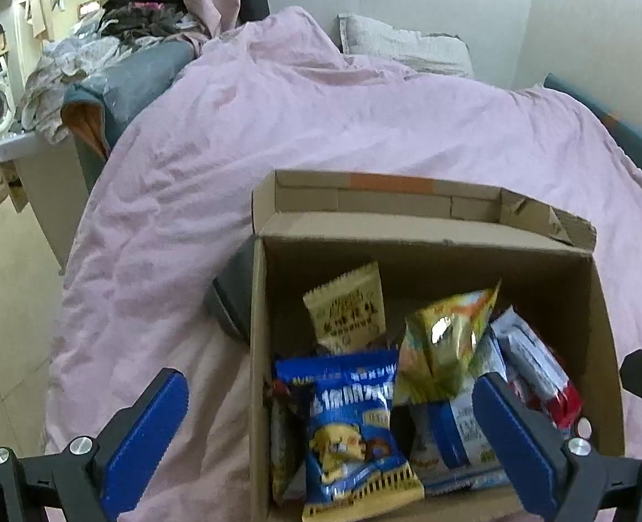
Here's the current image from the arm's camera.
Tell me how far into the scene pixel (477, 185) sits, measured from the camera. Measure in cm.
Approx. 39.2 centimetres.
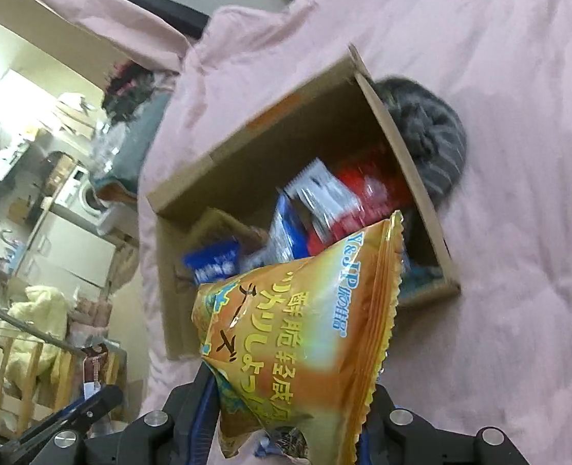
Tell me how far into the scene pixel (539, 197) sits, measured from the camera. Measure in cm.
Approx. 21.5 centimetres.
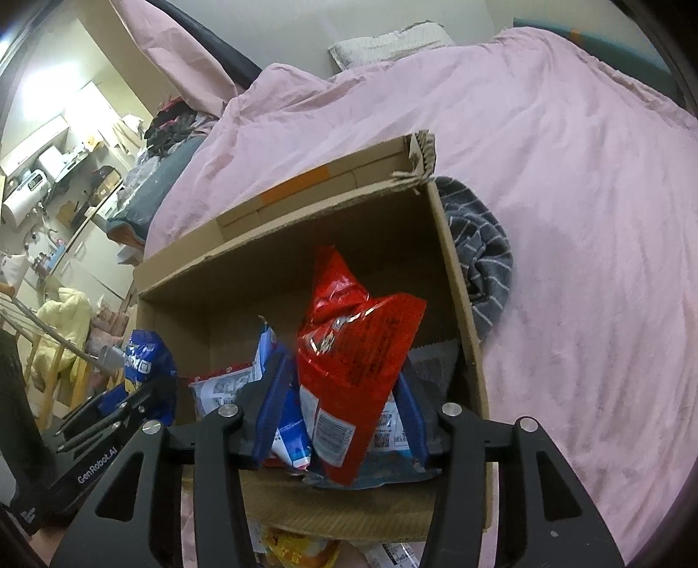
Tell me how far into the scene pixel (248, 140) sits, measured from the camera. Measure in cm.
Approx. 62.7 centimetres.
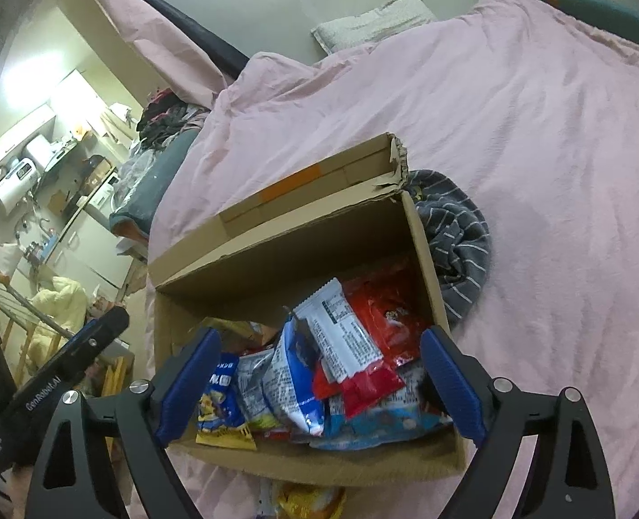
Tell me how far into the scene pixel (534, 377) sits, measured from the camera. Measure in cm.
Approx. 16.6 centimetres.
